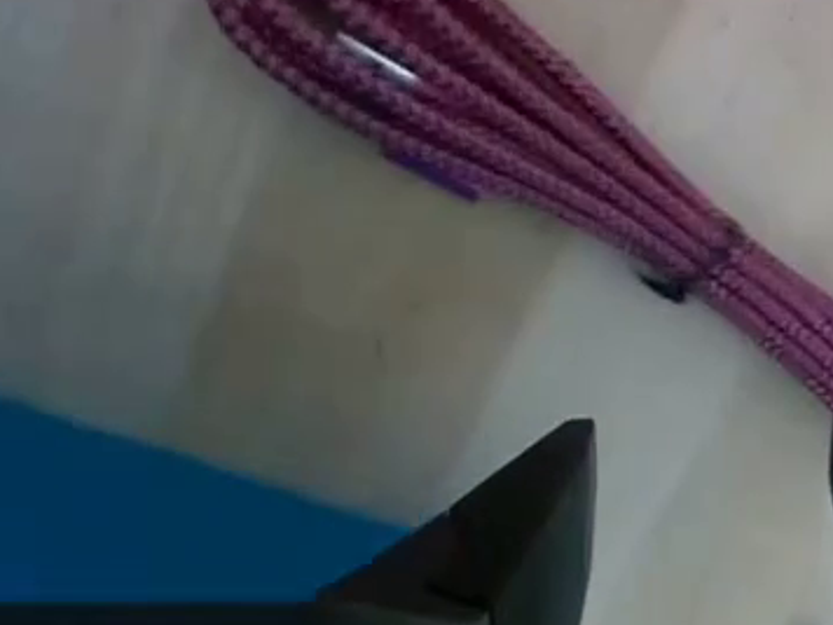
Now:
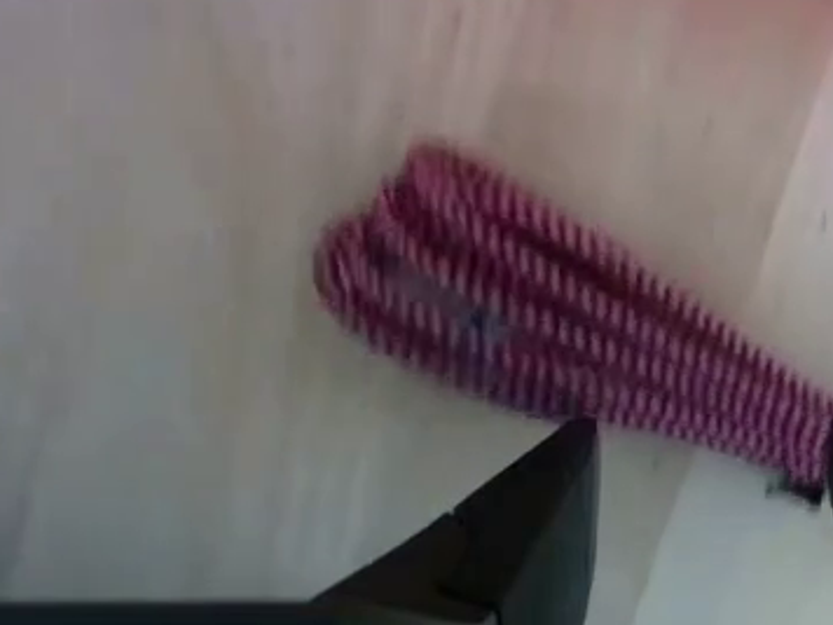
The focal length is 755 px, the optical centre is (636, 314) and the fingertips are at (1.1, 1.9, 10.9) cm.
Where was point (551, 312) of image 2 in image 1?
[460, 71]
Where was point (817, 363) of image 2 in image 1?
[700, 164]
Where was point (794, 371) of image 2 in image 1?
[681, 170]
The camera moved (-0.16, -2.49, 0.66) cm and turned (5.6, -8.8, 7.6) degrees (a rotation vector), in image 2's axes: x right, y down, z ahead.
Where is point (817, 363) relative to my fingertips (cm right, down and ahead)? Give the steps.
Same point in image 1: (700, 164)
Lens distortion: small
With the camera's turn undone = (700, 164) rotated by (-5.6, 8.8, -7.6) degrees = (801, 222)
Shift in y = 222 - 363 = -141 px
Pixels from centre = 222 - 314 = -92 px
Depth = (focal length * move down - pixels from centre * move ahead) / shift = (755 * (-2.49) - (-92) * 0.66) / (-141) = (-1879.95 - (-60.72)) / (-141) = -1819.23 / (-141) = 12.9 cm
Right of the camera = (x - centre x) * depth / focal length = (817 - 636) * 12.9 / 755 = 3.1 cm
Down from the camera = (y - centre y) * depth / focal length = (363 - 314) * 12.9 / 755 = 0.8 cm
Offset = (right, down, depth) - fingertips = (3.1, 0.8, 12.9) - (1.1, 1.9, 10.9) = (2.0, -1.1, 2.0) cm
Would the fingertips close on that exact spot? no
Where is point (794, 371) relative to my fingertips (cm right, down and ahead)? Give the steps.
Same point in image 1: (681, 170)
Lens distortion: small
With the camera's turn undone = (681, 170) rotated by (-5.6, 8.8, -7.6) degrees = (783, 231)
Shift in y = 231 - 371 = -140 px
Pixels from centre = 231 - 314 = -83 px
Depth = (focal length * move down - pixels from centre * move ahead) / shift = (755 * (-2.49) - (-83) * 0.66) / (-140) = (-1879.95 - (-54.78)) / (-140) = -1825.17 / (-140) = 13.0 cm
Right of the camera = (x - centre x) * depth / focal length = (794 - 636) * 13.0 / 755 = 2.7 cm
Down from the camera = (y - centre y) * depth / focal length = (371 - 314) * 13.0 / 755 = 1.0 cm
Offset = (right, down, depth) - fingertips = (2.7, 1.0, 13.0) - (1.1, 1.9, 10.9) = (1.6, -0.9, 2.1) cm
Would the fingertips close on that exact spot? no
